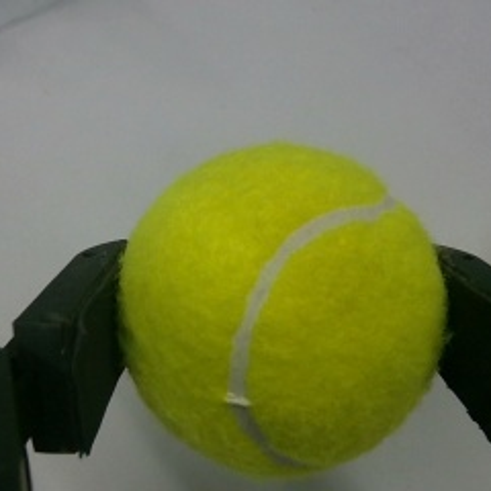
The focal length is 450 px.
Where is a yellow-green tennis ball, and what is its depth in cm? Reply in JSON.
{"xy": [285, 293], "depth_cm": 6.9}
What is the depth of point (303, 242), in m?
0.070
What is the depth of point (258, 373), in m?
0.070
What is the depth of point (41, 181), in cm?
19.9
